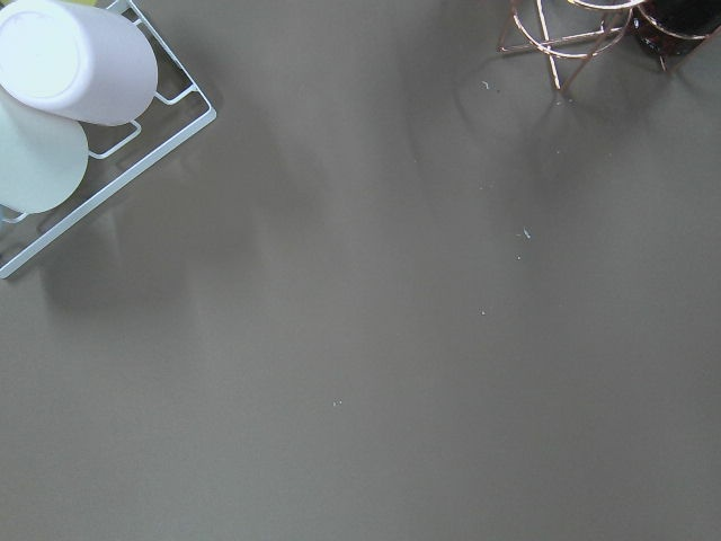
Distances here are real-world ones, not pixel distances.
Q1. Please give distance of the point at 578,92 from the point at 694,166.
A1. approx. 107 millimeters

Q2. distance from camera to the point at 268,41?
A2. approx. 439 millimeters

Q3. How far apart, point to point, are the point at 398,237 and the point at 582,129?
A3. approx. 172 millimeters

